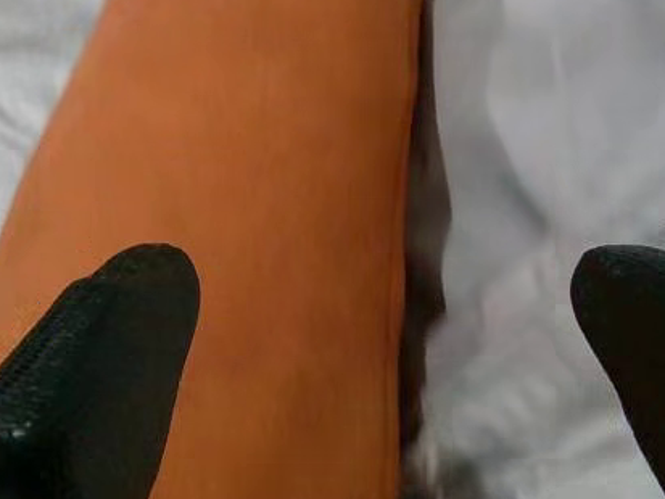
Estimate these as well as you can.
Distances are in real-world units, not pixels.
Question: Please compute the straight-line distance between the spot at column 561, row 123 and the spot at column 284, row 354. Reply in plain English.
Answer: Straight-line distance, the spot at column 561, row 123 to the spot at column 284, row 354: 121 millimetres.

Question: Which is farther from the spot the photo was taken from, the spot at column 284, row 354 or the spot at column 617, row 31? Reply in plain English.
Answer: Of the spot at column 284, row 354 and the spot at column 617, row 31, the one sitting further away is the spot at column 617, row 31.

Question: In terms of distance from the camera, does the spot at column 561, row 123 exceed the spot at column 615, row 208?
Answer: yep

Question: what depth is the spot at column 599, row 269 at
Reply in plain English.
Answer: Along the camera's viewing axis, the spot at column 599, row 269 is 98 millimetres out.

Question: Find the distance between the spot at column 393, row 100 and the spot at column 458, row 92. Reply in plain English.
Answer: The Euclidean distance from the spot at column 393, row 100 to the spot at column 458, row 92 measures 29 millimetres.

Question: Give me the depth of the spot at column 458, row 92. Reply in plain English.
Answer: In this image, the depth of the spot at column 458, row 92 is roughly 257 millimetres.

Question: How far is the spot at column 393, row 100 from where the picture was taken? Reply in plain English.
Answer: The camera sees the spot at column 393, row 100 at a depth of 248 millimetres.

